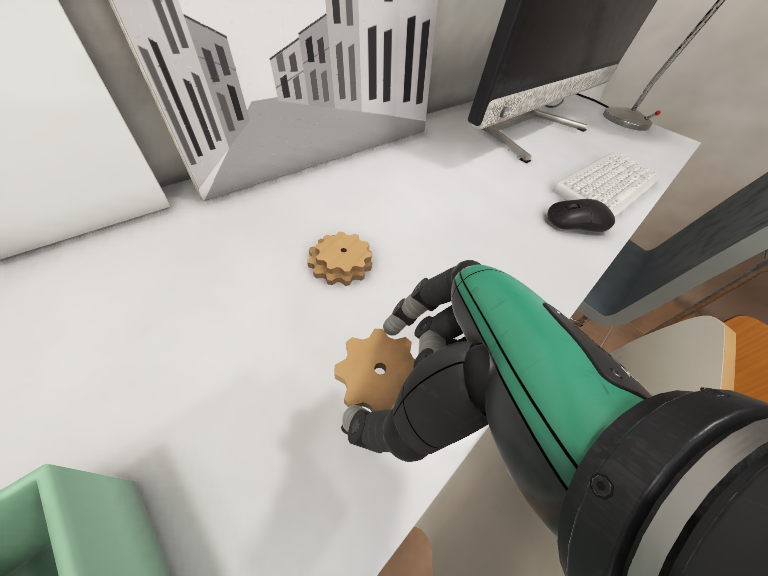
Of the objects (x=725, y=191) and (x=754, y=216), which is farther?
(x=725, y=191)

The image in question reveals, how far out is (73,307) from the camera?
0.29 meters

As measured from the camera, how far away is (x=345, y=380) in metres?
0.18

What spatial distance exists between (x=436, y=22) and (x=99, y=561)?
0.84m

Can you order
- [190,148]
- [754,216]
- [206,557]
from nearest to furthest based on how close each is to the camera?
[206,557], [190,148], [754,216]

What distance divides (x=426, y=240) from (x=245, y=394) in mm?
300

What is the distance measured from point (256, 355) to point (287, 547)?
0.15 m

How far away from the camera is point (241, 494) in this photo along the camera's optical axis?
21.8 cm

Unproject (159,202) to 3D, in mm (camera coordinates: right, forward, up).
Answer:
(-301, 388, 115)

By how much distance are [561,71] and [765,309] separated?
1.61m

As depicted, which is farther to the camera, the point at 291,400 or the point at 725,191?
the point at 725,191

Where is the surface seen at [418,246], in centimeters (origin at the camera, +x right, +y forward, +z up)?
(5.0, 41.6, 6.0)

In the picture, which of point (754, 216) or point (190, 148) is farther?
point (754, 216)

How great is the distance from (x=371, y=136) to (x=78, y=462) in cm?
58.6

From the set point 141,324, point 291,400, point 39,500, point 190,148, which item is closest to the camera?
point 39,500

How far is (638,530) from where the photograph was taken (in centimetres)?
4.7

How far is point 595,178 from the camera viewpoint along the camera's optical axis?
0.57m

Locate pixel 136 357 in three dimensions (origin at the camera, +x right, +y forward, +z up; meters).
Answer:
(-0.231, 0.271, -0.065)

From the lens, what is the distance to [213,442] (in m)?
0.24

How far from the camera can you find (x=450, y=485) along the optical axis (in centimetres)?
46.4

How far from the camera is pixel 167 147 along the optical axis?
40.7 cm

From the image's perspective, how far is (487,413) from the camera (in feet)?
0.28

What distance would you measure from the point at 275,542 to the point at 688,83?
1.87 metres
